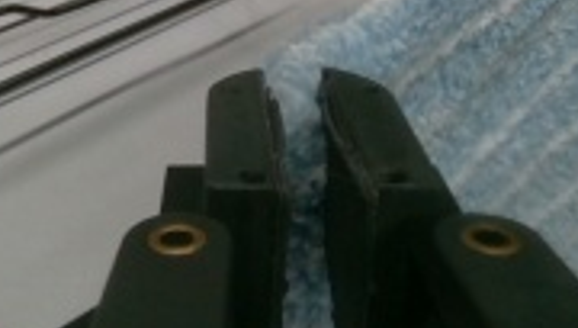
how far away is point (49,110) from the camera in this shot
(Unit: cm) Reply in plain English.

The photo places point (49,110) at a depth of 26.4cm.

Find the distance between point (107,246) and the camera. (Unit: cm) Reply in plain English.

Point (107,246) is at a depth of 23.5cm.

Which of these is closer to the viewer: point (499,11) or point (149,98)? Reply in plain English.

The nearer to the camera, of point (499,11) and point (149,98), is point (499,11).

What is the direct line distance between point (43,184) and point (499,11) (cm)? Reply in plain English.

In the real scene, point (43,184) and point (499,11) are separated by 16.7cm, point to point.

What depth does the camera see point (1,274) at (cm)? Reply in plain English.

Point (1,274) lies at roughly 22.0cm from the camera.

